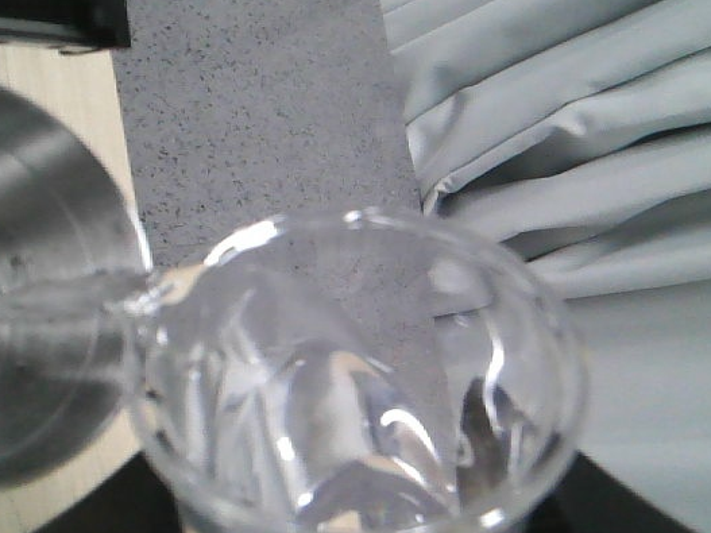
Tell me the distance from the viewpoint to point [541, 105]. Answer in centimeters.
approx. 49.4 centimeters
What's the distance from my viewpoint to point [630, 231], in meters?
approx. 0.495 meters
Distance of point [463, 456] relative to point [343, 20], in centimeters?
approx. 44.7 centimeters
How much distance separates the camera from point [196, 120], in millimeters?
approx. 343 millimeters
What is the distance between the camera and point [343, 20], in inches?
approx. 19.7 inches
